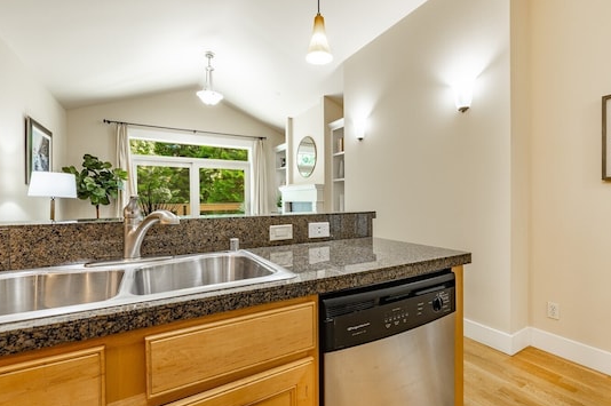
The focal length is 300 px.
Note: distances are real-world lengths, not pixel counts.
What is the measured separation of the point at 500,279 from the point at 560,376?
0.64m

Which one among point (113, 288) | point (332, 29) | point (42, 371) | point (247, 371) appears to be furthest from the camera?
point (332, 29)

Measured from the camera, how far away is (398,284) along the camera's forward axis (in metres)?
1.04

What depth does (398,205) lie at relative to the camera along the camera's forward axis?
3008mm

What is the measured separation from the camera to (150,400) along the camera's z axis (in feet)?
2.30

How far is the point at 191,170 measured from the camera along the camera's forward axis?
5417mm

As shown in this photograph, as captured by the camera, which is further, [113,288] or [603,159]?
[603,159]

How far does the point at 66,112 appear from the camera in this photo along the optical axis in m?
4.51

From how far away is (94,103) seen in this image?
4.62 meters

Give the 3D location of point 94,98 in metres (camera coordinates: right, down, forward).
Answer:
(-2.91, -1.44, 4.41)

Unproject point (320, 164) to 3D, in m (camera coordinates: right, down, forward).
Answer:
(0.25, -0.58, 4.54)

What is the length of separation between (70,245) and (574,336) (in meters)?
2.86

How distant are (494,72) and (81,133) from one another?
524 cm

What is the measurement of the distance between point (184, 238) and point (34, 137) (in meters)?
2.86

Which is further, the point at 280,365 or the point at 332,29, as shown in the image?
the point at 332,29

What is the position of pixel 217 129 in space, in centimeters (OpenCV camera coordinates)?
(-157, -133, 564)

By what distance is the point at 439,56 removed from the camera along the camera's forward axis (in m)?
2.54

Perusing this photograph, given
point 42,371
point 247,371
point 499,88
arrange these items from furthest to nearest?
point 499,88, point 247,371, point 42,371

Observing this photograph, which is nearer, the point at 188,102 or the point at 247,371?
the point at 247,371

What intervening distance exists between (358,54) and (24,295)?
357 cm

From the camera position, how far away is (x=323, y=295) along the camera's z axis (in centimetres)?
92

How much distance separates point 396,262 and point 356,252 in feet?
0.86

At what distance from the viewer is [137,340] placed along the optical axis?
27.3 inches
